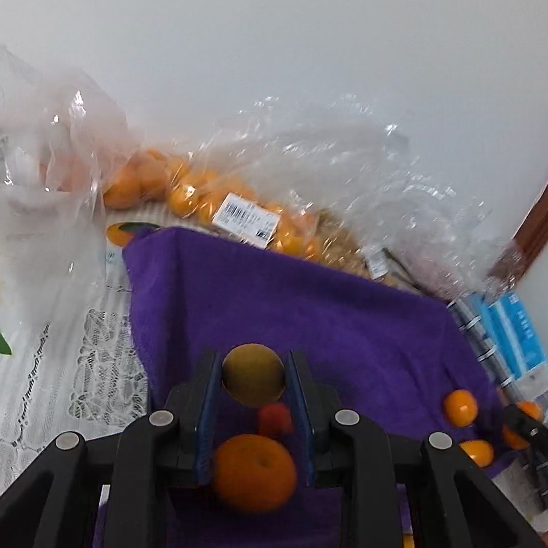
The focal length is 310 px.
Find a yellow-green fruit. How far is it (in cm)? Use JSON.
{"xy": [252, 368], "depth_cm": 11.8}
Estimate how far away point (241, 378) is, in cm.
11.7
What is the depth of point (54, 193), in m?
0.146
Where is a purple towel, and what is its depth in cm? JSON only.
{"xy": [390, 349], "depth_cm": 26.9}
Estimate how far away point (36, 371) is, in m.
0.135
